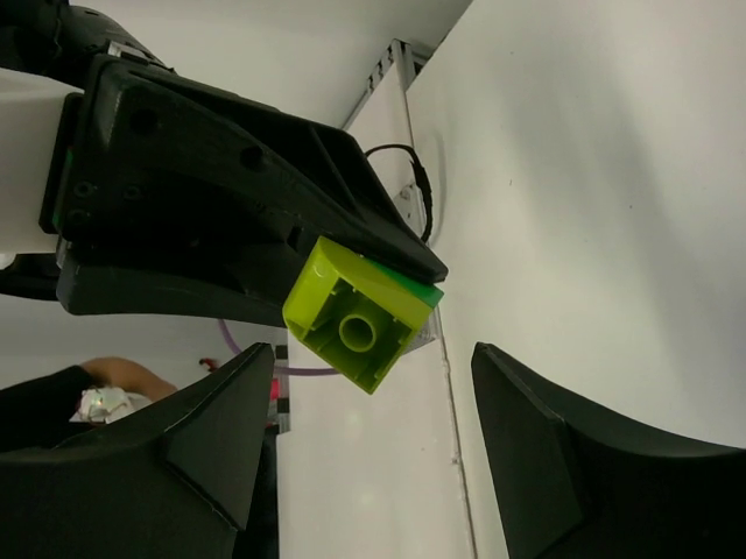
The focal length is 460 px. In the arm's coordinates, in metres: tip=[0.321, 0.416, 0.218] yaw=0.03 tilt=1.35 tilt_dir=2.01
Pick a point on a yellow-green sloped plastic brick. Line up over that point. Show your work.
Yellow-green sloped plastic brick: at (351, 309)
Spot straight below the gripper: (391, 352)
Gap right in the image ~ -0.008 m
Gap up in the image ~ 0.014 m
Image right, in the arm's axes = (cos(yaw), sin(yaw)) = (cos(0.03), sin(0.03)) = (1.000, 0.030)
Image up, in the arm's axes = (-sin(yaw), cos(yaw)) = (-0.030, 1.000)
Move = gap right * image right + gap up * image up = -0.008 * (1.000, 0.030) + 0.014 * (-0.030, 1.000) = (-0.008, 0.014) m
Target = tip + move = (0.321, 0.416) + (-0.008, 0.014) = (0.313, 0.430) m
Length of the move = sqrt((-0.008)**2 + 0.014**2) = 0.016 m
Lined up before moving (within 0.02 m)? 0.016 < 0.02, so yes
